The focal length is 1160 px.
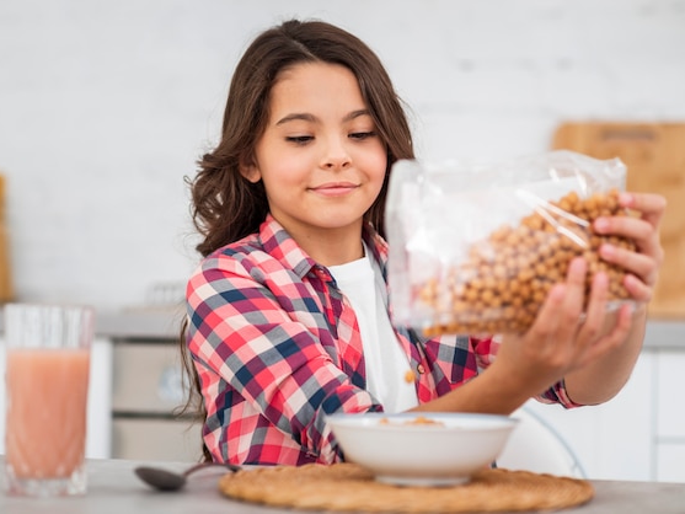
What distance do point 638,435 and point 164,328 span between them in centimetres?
109

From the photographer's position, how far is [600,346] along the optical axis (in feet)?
3.28

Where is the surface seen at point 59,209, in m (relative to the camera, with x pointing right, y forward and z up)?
(-0.79, 3.24, 0.13)

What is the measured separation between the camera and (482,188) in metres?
0.97

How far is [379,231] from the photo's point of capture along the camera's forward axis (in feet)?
5.56

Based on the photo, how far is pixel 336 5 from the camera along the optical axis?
10.3 ft

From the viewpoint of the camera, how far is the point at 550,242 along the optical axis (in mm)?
940

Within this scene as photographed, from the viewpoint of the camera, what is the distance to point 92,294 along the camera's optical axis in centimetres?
322

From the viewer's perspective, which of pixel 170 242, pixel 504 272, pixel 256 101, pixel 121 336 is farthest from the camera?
pixel 170 242

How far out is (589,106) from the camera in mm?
3053

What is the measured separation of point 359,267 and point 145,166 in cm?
178

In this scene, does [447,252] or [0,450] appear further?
[0,450]

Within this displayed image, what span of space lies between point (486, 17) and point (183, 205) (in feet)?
3.17

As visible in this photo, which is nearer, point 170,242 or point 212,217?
point 212,217

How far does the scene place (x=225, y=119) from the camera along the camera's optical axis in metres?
1.64

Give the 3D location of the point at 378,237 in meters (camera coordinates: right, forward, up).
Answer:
(0.05, 1.62, 0.03)

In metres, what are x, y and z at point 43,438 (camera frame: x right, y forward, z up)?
(-0.24, 0.92, -0.14)

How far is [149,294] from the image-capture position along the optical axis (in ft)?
10.4

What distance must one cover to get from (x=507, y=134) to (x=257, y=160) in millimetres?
1622

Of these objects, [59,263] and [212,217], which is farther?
[59,263]

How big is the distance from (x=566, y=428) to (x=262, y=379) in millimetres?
1392

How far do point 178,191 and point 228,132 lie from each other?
1625 mm

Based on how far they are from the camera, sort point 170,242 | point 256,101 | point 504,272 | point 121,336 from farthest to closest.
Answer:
point 170,242, point 121,336, point 256,101, point 504,272
